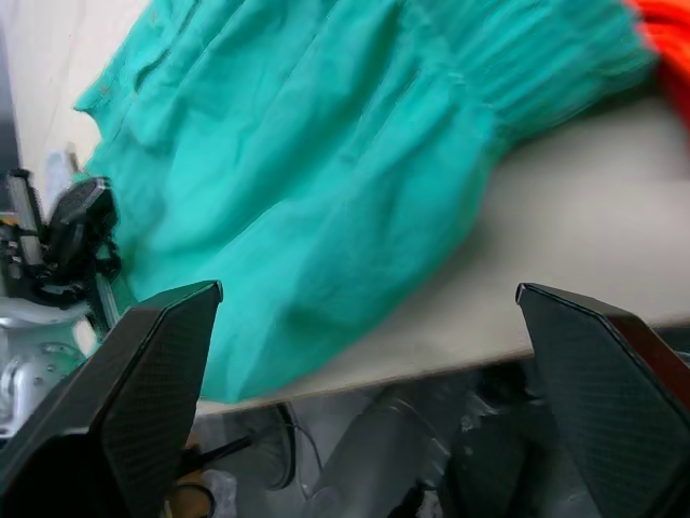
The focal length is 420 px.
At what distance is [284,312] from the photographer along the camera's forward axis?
14.4 cm

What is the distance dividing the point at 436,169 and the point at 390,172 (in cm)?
1.3

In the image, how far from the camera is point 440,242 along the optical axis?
0.126m

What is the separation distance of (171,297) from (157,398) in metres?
0.021

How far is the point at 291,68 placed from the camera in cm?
16.9

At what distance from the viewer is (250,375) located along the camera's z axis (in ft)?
0.543

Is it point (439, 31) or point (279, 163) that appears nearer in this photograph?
point (439, 31)

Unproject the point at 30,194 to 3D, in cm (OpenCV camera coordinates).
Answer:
(-19.3, -3.8, 25.8)

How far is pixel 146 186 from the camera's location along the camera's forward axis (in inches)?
10.43

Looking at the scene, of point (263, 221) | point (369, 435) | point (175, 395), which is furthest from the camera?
point (369, 435)

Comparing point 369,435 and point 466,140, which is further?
point 369,435

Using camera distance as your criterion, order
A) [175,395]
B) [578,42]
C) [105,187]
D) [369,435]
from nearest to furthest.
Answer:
[175,395] → [578,42] → [105,187] → [369,435]

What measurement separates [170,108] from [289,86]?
0.346 ft

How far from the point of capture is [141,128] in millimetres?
262

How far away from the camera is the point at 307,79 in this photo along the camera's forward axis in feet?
0.477

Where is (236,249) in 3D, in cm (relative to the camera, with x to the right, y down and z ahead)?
(-4.5, -0.3, 17.5)

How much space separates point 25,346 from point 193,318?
286mm

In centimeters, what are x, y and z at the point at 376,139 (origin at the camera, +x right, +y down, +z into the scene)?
(1.0, -3.5, 12.7)

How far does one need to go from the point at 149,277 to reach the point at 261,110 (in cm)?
13.1

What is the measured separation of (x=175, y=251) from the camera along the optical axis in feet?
0.748

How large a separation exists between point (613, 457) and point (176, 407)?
74 millimetres

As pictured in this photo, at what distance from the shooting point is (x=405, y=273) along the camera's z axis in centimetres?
13.1
